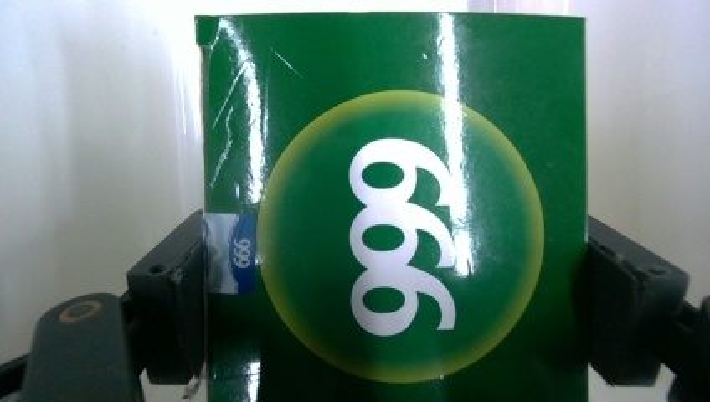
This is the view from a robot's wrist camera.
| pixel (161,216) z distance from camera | 0.167 m. |
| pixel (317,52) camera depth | 0.069 m. |
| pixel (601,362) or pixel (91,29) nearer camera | Pixel (601,362). |
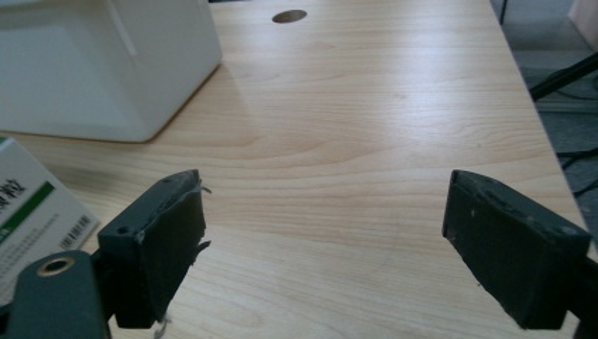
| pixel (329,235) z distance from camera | 0.172 m. |
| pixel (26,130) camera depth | 0.287 m. |
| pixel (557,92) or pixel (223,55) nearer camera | Pixel (223,55). |
